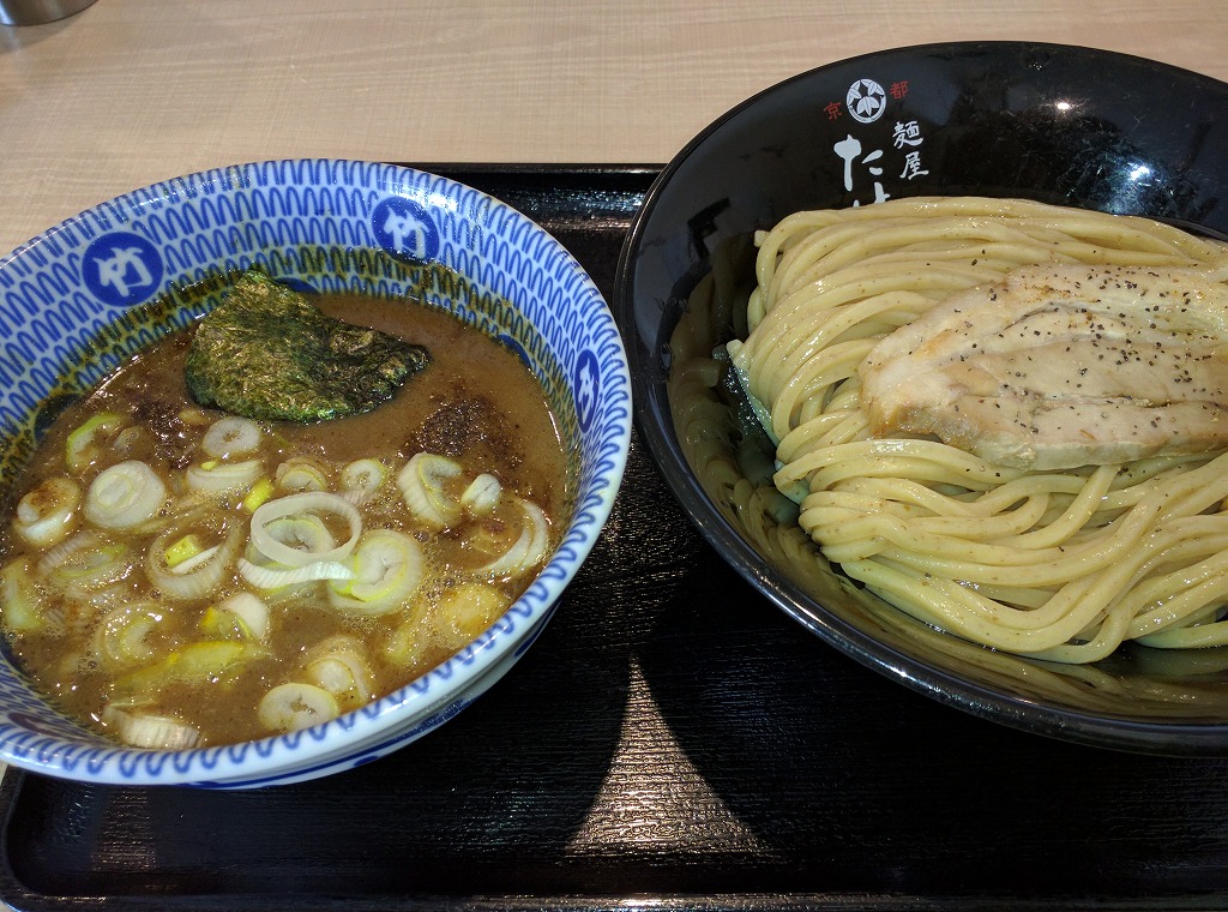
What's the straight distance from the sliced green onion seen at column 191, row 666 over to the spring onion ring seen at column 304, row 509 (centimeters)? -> ~5 centimeters.
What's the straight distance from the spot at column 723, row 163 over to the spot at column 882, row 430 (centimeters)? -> ~10 centimeters.
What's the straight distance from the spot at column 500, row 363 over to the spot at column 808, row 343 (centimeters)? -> ~9 centimeters.
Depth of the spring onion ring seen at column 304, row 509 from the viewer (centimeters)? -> ~29 centimeters.
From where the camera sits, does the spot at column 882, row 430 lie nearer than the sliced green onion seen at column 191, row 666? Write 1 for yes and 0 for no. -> 0
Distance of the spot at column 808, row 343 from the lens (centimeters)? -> ~35 centimeters.
